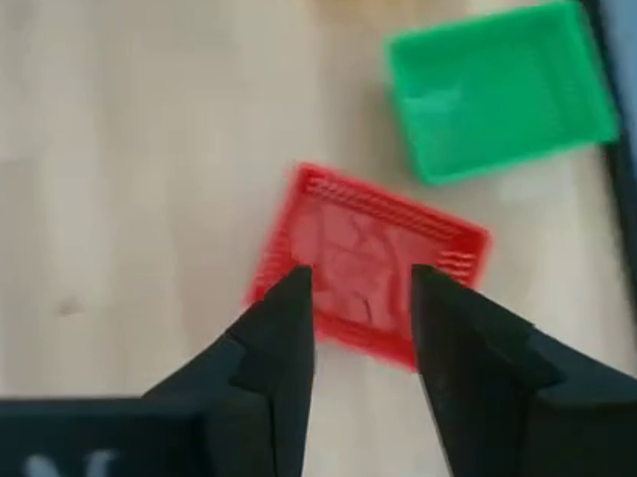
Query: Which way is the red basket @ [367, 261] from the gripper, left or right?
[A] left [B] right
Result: [B] right
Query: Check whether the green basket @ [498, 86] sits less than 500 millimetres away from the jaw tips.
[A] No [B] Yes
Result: [B] Yes
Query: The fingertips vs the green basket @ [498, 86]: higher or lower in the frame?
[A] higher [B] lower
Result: [B] lower
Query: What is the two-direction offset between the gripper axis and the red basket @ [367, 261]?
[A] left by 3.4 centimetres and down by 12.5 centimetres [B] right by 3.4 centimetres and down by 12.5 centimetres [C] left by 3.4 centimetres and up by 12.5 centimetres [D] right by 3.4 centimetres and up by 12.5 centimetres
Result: [B] right by 3.4 centimetres and down by 12.5 centimetres
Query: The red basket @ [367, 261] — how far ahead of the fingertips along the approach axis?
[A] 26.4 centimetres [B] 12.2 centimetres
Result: [A] 26.4 centimetres
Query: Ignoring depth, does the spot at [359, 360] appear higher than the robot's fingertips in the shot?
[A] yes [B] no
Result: [B] no
